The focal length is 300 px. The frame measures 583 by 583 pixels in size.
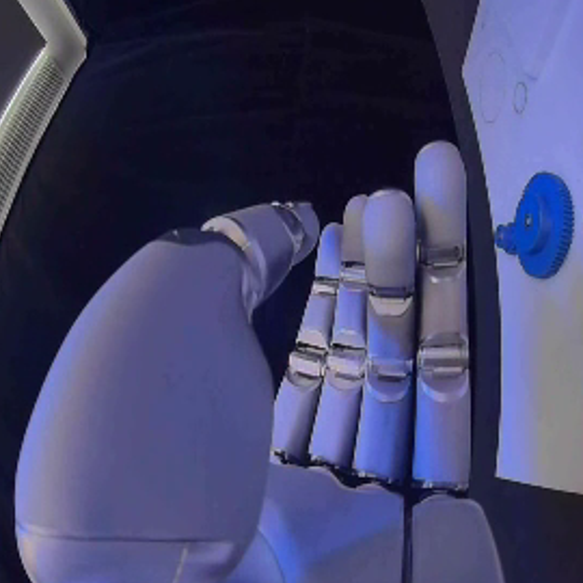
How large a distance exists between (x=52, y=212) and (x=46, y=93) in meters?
0.744

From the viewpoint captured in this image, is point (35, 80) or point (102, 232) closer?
point (102, 232)

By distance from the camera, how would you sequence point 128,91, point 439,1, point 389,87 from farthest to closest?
point 128,91 → point 389,87 → point 439,1

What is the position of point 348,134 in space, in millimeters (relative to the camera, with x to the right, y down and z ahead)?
(163, -340, 759)

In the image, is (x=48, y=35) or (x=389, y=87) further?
(x=48, y=35)

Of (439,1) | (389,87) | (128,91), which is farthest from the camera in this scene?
(128,91)

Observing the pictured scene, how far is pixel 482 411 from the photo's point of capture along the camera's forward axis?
0.247 m

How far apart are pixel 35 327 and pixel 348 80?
4.178 feet

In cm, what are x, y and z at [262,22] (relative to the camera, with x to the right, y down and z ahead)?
(-8.8, -84.8, 97.1)

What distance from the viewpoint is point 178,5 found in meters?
1.162

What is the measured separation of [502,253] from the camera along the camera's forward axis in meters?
0.219

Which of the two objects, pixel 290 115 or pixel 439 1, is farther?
pixel 290 115

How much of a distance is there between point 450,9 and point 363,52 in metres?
0.585

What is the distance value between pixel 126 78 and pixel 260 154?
856 mm

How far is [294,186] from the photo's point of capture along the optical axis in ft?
2.464

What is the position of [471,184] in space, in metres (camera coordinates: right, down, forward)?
(0.219, -0.101, 0.313)

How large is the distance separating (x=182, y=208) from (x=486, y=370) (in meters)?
0.795

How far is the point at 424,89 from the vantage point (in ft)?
2.439

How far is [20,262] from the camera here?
0.903 meters

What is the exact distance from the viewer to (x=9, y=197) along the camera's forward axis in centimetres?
97.3

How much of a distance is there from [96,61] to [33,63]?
15.09 inches

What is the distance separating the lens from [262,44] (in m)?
0.933

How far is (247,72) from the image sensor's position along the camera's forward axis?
0.905 m
